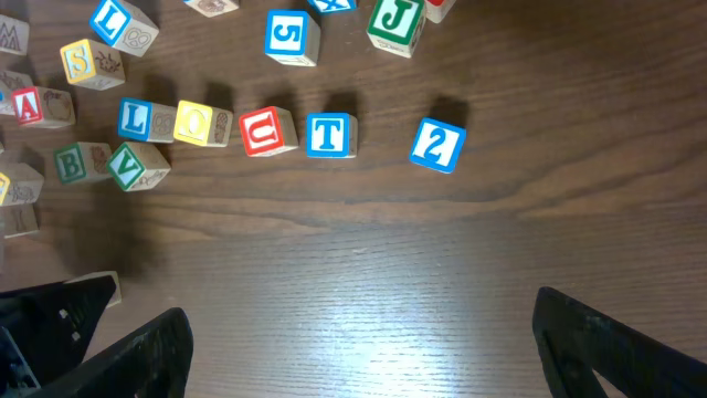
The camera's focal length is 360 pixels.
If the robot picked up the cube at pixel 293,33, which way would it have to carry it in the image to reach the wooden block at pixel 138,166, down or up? Down.
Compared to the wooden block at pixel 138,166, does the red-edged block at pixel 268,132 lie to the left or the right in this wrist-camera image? Right.
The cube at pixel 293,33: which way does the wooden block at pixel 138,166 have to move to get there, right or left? Right.
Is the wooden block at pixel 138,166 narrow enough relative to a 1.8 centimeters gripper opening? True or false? False.
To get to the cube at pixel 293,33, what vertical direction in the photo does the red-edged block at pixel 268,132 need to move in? Up.
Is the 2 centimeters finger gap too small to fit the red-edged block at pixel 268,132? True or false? True.
